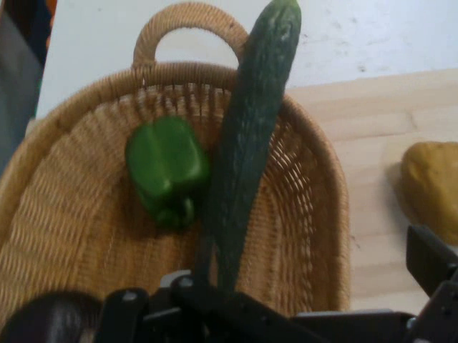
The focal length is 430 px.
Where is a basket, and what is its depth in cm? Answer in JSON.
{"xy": [76, 231], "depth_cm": 37.7}
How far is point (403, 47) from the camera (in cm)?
49.1
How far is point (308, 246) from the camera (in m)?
0.34
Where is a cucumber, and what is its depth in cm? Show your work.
Location: (262, 73)
Edges: (221, 135), (268, 147)
Size in pixels = sqrt((268 - 221)**2 + (147 - 135)**2) = 49 px
True size ~ 3.7 cm
Depth = focal length * true size / size in pixels = 430 * 3.7 / 49 = 32.5 cm
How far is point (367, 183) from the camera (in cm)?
40.6
